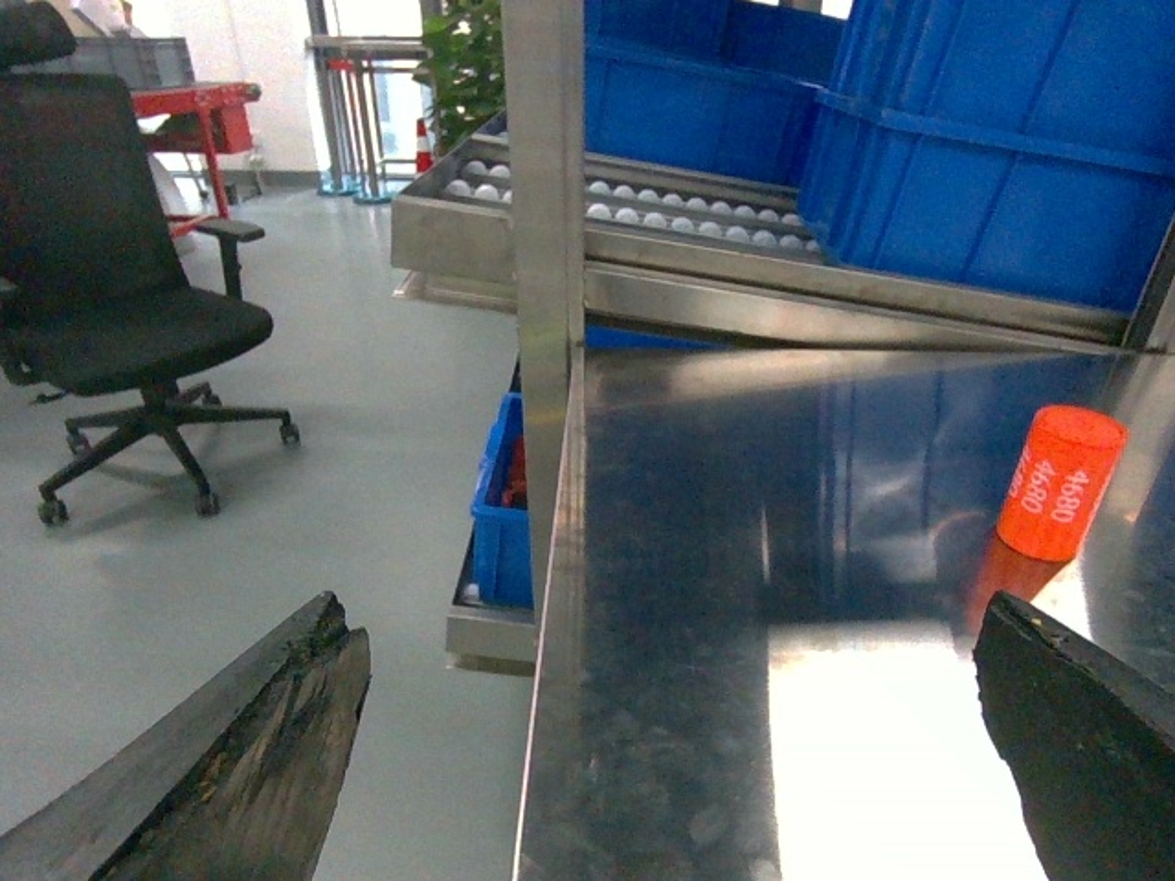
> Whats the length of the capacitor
9.6cm
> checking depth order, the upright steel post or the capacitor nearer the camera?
the capacitor
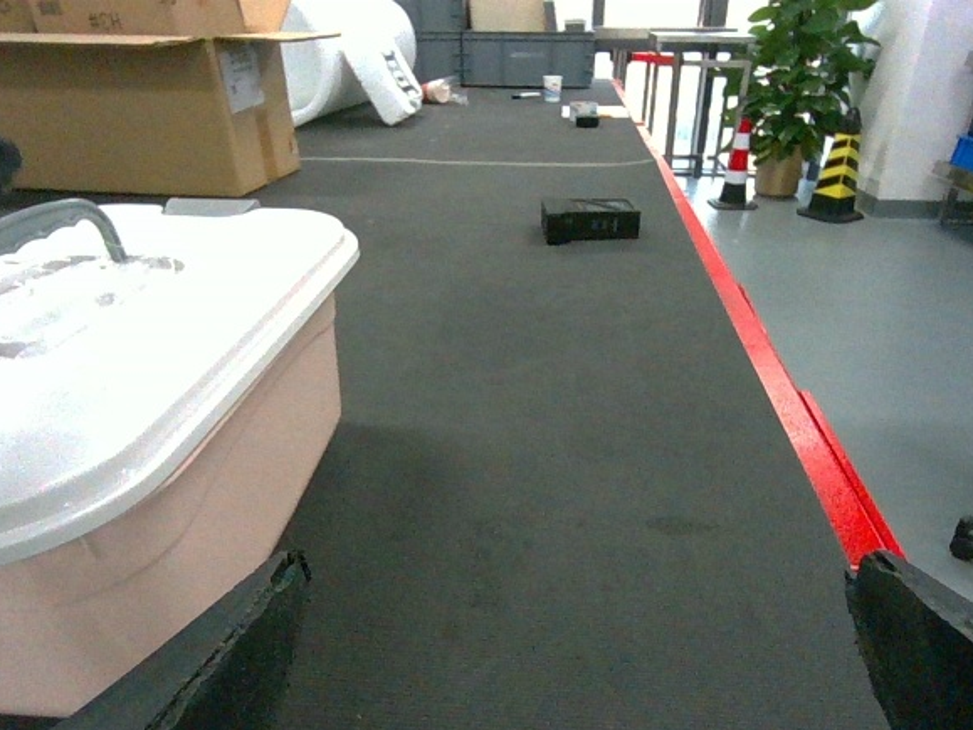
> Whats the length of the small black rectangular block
14.8cm
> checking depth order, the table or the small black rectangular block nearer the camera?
the table
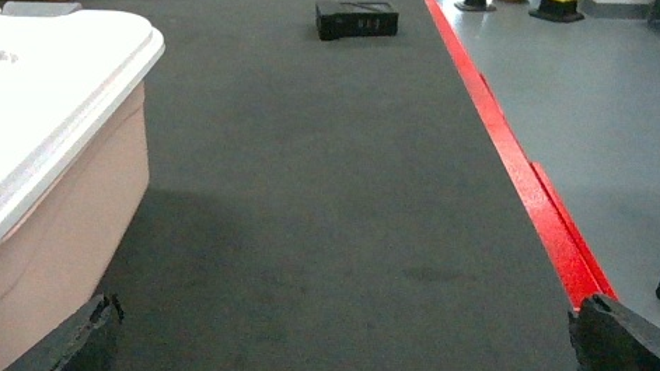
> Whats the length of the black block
14.7cm
